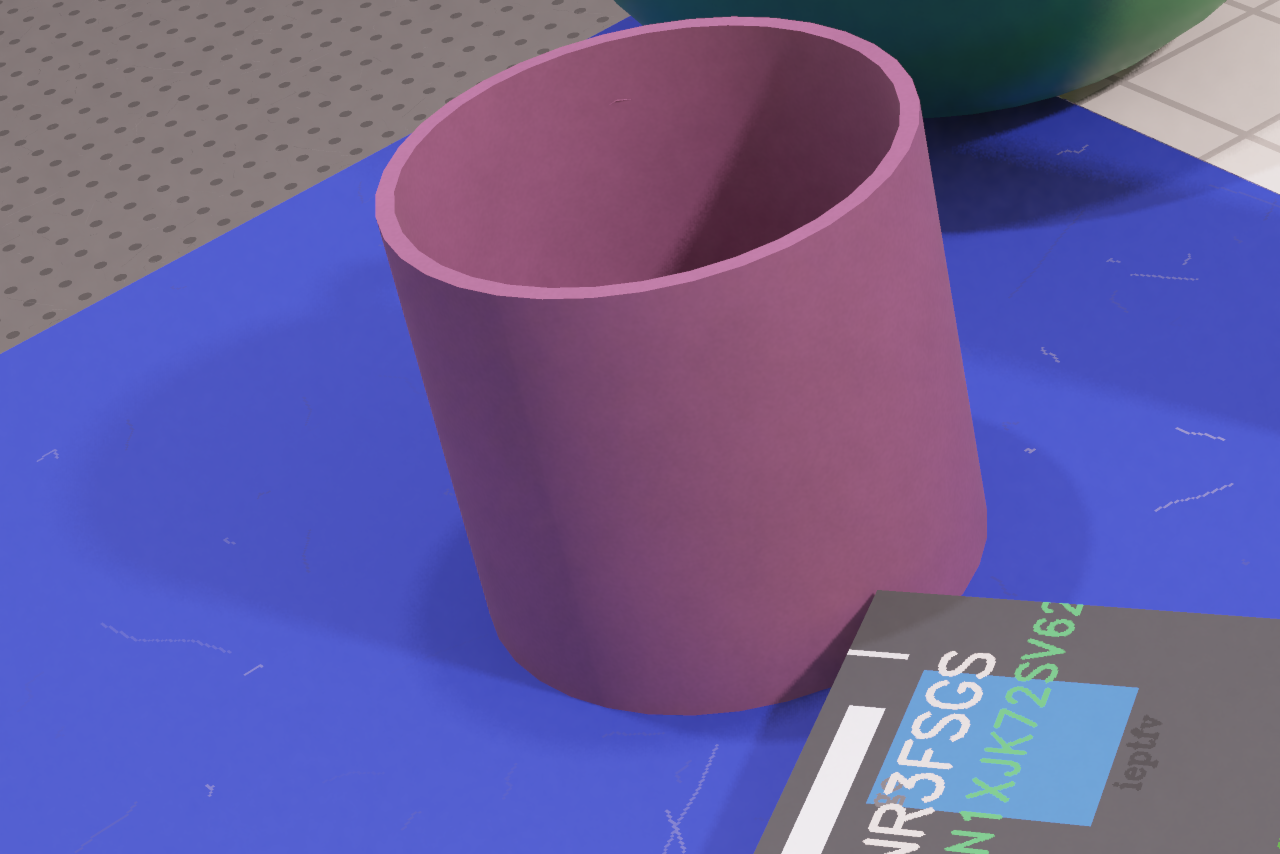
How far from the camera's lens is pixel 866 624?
449mm

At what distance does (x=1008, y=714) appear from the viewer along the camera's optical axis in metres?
0.425

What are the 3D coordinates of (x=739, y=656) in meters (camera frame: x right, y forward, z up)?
(0.015, 0.455, -0.036)

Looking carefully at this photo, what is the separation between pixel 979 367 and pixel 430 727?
0.125 metres

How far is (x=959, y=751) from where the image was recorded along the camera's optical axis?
16.57 inches

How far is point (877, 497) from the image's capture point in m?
0.450

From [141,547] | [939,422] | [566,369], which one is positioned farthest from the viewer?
[141,547]

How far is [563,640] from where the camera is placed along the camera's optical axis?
46.5 centimetres

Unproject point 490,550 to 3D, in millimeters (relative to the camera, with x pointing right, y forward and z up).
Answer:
(-24, 468, -20)

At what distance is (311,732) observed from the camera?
1.570ft

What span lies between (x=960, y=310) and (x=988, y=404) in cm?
3.3

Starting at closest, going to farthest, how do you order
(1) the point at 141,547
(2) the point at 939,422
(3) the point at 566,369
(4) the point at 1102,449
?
(3) the point at 566,369, (2) the point at 939,422, (4) the point at 1102,449, (1) the point at 141,547

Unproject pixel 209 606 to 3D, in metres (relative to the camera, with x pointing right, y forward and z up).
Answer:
(-0.076, 0.514, -0.032)

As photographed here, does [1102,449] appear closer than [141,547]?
Yes

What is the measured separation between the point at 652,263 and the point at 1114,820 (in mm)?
150

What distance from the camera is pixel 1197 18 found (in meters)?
0.579

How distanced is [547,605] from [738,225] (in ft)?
0.274

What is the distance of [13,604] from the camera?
52.7 cm

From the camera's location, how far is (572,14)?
8.162 feet

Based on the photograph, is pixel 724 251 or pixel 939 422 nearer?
pixel 939 422

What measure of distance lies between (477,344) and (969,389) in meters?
0.121

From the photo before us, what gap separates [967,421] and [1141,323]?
71 mm
